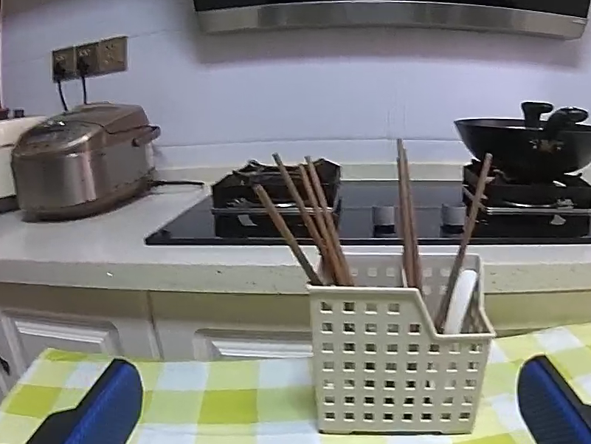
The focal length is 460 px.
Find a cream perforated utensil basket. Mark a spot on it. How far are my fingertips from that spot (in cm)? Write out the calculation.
Where the fingertips would meet: at (329, 354), depth ≈ 13.1 cm
Cream perforated utensil basket: at (383, 370), depth ≈ 35.6 cm
Forward = object depth - fingertip depth = 35.6 - 13.1 = 22.5 cm
Right of the fingertips ≈ 4.3 cm
Down from the fingertips ≈ 7.4 cm
Straight-line distance = √(forward² + right² + down²) = √(22.5² + 4.3² + 7.4²) = 24.1 cm
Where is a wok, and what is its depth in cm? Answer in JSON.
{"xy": [530, 150], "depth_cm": 68.4}
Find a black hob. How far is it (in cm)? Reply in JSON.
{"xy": [588, 224], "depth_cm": 65.4}
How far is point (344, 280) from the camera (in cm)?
40.1
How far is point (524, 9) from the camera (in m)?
0.864
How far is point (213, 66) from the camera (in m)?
1.054
